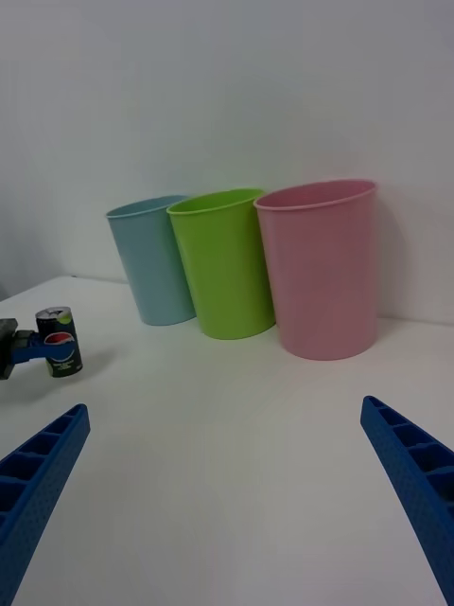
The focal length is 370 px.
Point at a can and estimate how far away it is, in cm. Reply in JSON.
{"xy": [51, 325], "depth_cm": 54.9}
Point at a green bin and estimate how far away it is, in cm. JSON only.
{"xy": [221, 249], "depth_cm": 52.9}
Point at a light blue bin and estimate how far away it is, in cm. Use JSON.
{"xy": [146, 242], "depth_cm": 62.3}
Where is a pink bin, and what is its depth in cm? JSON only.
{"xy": [321, 256], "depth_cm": 43.2}
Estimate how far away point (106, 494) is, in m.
0.368
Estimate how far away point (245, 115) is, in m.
0.559
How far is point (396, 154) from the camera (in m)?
0.458
